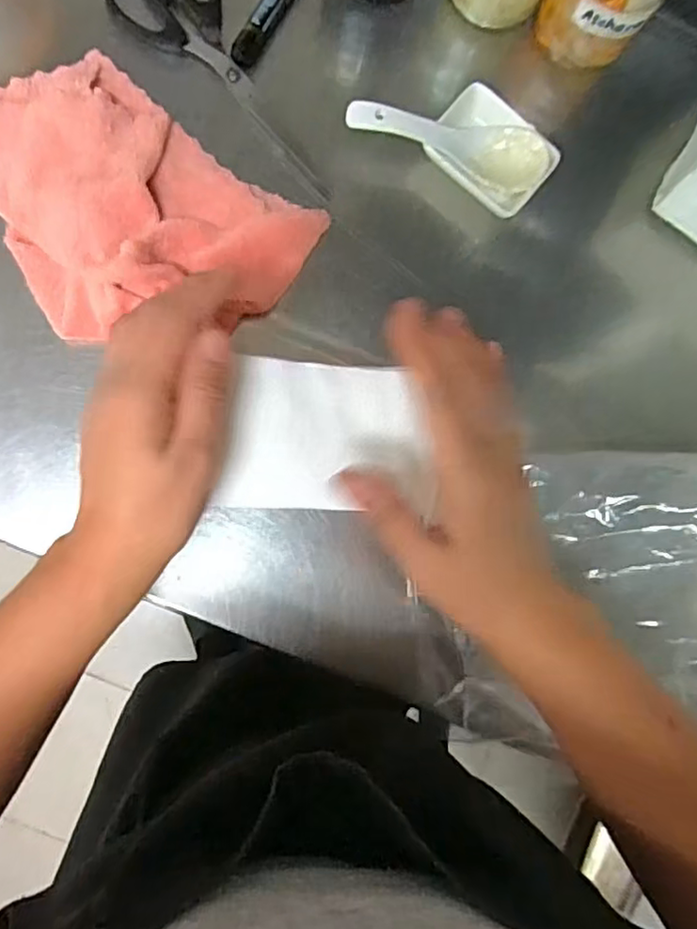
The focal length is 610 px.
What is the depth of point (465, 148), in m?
0.39
